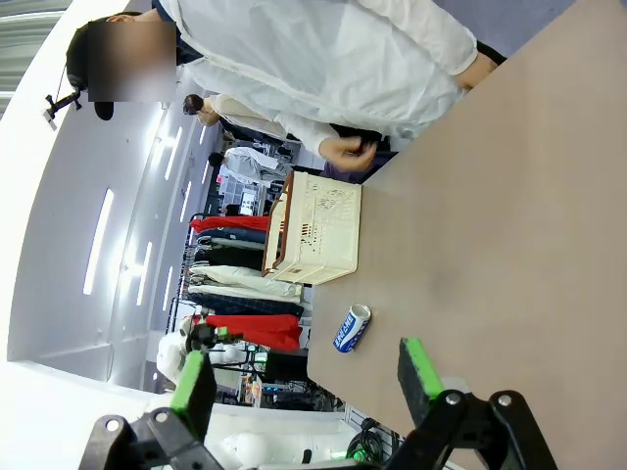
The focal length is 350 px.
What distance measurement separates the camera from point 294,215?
89.4cm

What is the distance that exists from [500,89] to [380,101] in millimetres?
281

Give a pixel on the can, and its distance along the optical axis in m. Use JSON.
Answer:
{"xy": [352, 328], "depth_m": 0.803}

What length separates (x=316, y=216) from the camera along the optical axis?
91.3 cm

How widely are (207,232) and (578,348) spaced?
7.156 feet

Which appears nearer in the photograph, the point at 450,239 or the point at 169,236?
the point at 450,239

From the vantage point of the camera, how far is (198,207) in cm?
542.1

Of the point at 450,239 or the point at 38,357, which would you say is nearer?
the point at 450,239

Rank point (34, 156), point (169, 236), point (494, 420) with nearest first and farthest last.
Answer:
1. point (494, 420)
2. point (34, 156)
3. point (169, 236)

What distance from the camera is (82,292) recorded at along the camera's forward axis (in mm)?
3010

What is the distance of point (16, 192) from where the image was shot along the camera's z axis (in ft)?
5.734

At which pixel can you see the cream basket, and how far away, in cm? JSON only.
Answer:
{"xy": [323, 236], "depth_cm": 91.4}

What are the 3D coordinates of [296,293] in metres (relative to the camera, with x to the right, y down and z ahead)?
(-0.112, 0.320, 2.231)

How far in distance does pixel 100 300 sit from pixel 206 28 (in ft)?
12.596

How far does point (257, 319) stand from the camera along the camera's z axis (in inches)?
87.72

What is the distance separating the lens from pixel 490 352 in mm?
411

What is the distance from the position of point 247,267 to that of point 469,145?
1.870m

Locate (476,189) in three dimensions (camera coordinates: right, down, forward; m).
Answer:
(0.248, -0.081, 0.496)

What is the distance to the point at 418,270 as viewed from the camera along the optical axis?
631mm
